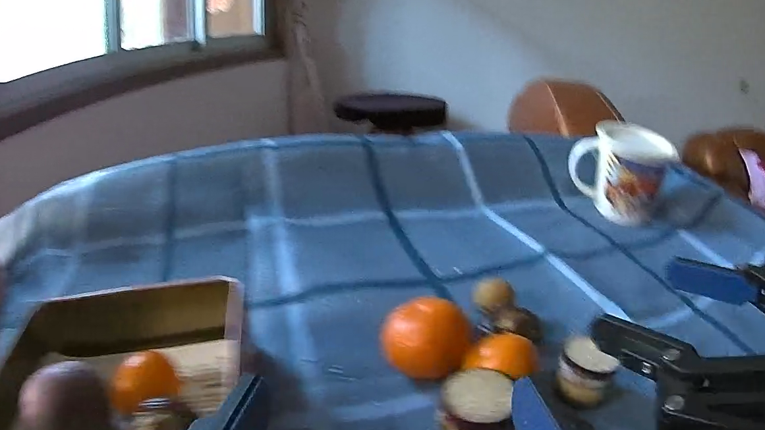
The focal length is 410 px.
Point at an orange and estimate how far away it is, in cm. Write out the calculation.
Pixel: (426, 333)
Opposite edges: (380, 338), (470, 338)
Size in pixels = 470 − 380 = 90 px
Real size ≈ 4.6 cm
Depth = focal length × real size ÷ size in pixels = 410 × 4.6 ÷ 90 = 21.0 cm
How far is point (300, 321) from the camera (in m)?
0.25
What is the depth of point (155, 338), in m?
0.22
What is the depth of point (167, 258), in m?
0.31
